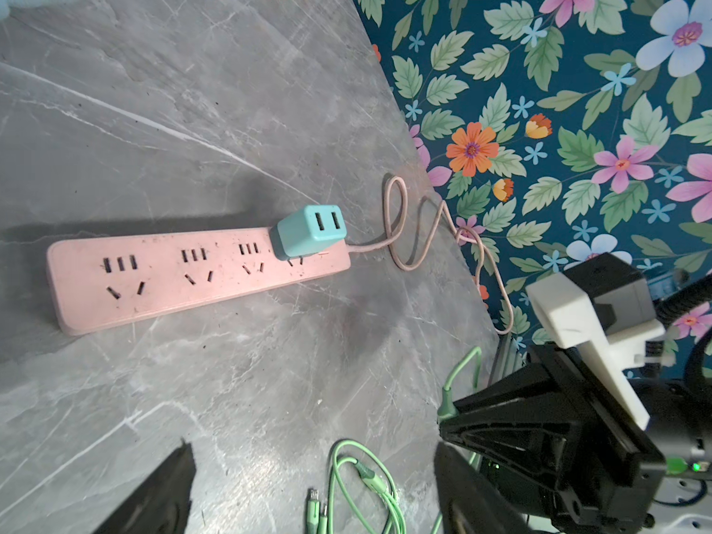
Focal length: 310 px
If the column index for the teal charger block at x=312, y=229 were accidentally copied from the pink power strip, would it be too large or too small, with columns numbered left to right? too small
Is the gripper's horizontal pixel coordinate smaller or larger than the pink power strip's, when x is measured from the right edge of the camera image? smaller
